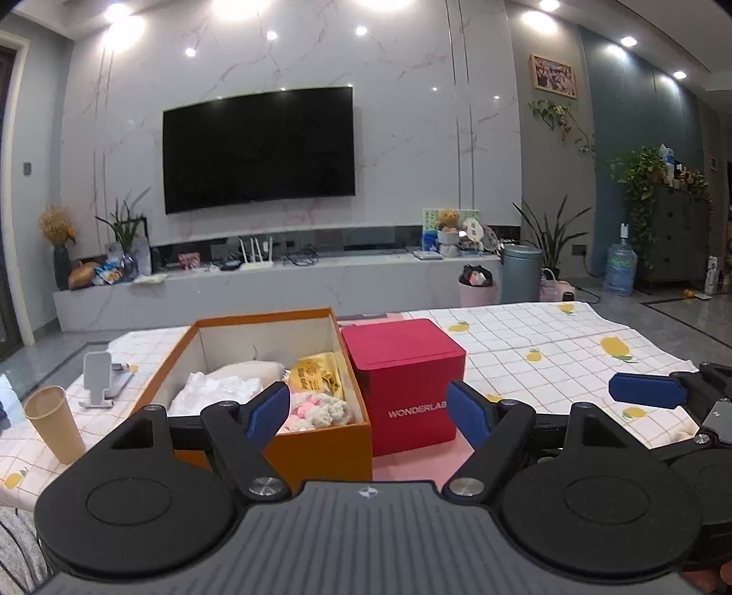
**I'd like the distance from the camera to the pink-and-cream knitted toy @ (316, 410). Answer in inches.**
13.2

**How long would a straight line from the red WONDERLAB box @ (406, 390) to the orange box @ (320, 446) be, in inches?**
5.1

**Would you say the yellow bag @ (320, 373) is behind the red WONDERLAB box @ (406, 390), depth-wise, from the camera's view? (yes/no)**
yes

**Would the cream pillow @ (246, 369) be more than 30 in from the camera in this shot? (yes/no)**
no

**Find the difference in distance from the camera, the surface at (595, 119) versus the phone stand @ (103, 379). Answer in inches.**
64.2

